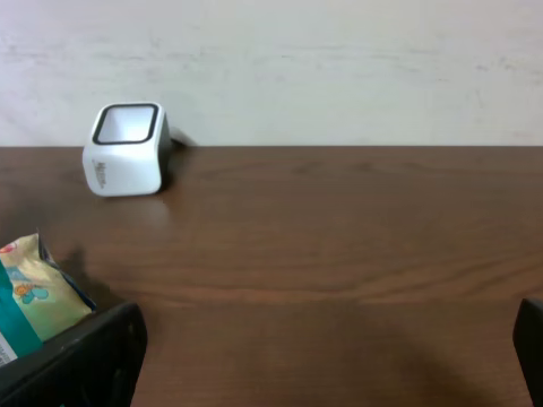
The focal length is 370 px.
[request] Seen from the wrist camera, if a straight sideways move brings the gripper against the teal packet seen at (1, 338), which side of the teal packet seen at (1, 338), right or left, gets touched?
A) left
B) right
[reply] B)
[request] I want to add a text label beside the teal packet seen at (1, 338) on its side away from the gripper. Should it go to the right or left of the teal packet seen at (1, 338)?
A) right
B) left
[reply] B)
